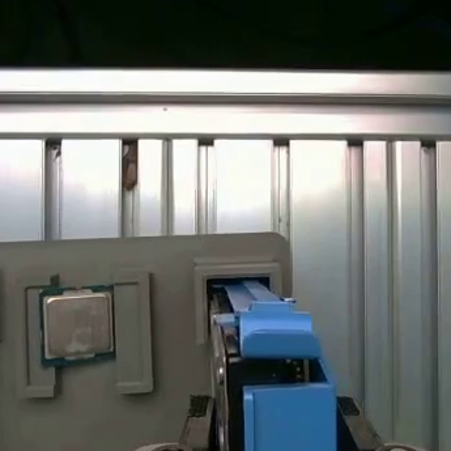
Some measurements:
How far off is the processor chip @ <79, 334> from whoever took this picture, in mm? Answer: It's roughly 251 mm from the lens.
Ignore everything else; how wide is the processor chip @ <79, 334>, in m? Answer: Close to 0.033 m.
